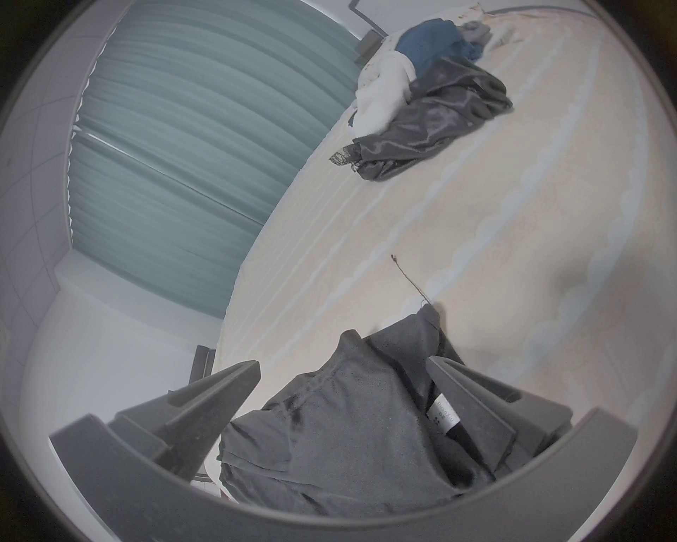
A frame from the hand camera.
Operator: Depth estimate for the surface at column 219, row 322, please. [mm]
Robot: 2381 mm from the camera.
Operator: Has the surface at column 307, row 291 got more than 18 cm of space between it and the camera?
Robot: Yep.
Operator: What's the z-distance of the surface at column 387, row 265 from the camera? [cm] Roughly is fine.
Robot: Roughly 18 cm.
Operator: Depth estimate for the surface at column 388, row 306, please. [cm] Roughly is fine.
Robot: The camera is 16 cm from the surface at column 388, row 306.
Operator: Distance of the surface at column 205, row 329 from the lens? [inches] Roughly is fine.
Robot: Roughly 86 in.
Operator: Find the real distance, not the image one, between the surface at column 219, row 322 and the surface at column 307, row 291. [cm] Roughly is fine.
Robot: Best guess: 280 cm.
